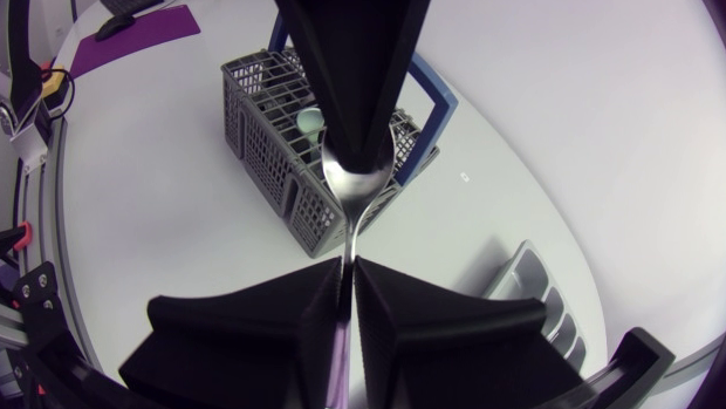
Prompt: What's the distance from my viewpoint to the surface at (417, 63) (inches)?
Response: 6.5in

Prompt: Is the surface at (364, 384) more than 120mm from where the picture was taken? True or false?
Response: true

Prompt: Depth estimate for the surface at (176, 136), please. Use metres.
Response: 0.298m

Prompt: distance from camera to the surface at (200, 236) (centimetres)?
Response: 25.6cm

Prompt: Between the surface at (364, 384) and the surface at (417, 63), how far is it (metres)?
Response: 0.305m

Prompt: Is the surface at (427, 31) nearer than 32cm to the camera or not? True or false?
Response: false

